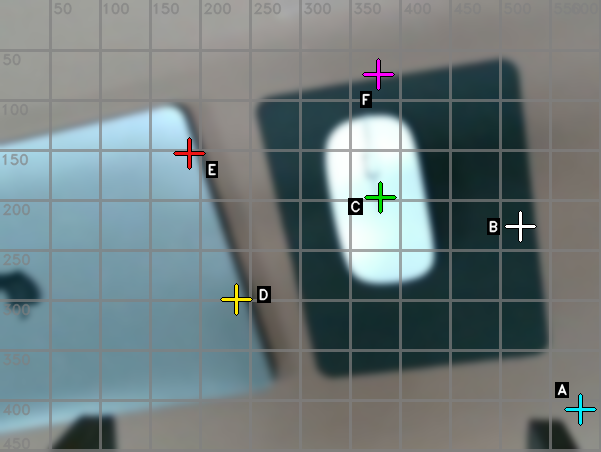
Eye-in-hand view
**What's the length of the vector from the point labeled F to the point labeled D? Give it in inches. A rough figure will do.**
7 inches

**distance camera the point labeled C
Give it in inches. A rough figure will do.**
17 inches

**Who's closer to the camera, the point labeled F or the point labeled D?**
the point labeled F

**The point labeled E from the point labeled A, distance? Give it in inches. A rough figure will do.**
13 inches

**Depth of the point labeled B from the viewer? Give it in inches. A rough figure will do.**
17 inches

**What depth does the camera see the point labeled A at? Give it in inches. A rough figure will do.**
19 inches

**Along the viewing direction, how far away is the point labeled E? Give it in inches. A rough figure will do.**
18 inches

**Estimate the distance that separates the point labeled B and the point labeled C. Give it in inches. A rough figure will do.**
4 inches

